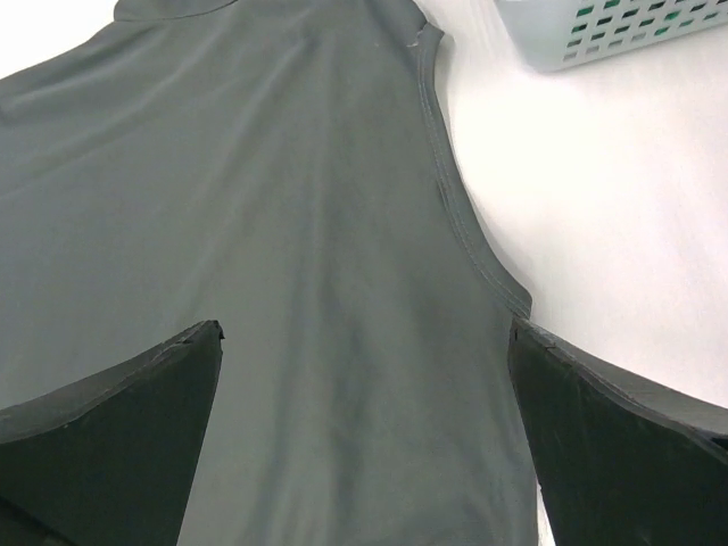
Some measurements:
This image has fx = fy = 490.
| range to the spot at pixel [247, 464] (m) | 0.257 |
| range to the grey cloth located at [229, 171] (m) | 0.311 |
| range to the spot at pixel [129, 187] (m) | 0.333 |
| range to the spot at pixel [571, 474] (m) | 0.104 |
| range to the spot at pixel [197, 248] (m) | 0.303 |
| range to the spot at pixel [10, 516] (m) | 0.063 |
